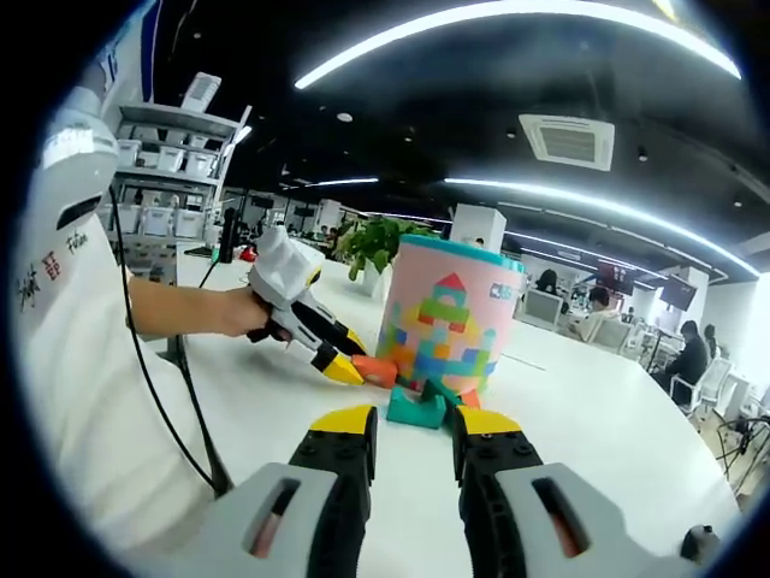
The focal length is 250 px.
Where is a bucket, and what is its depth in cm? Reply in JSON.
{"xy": [448, 318], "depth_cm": 30.8}
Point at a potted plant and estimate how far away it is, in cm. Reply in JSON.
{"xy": [369, 246], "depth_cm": 79.1}
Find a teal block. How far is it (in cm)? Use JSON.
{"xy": [426, 414], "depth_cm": 24.7}
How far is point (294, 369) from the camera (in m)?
0.301
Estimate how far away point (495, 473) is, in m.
0.059
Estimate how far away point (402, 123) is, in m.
2.863
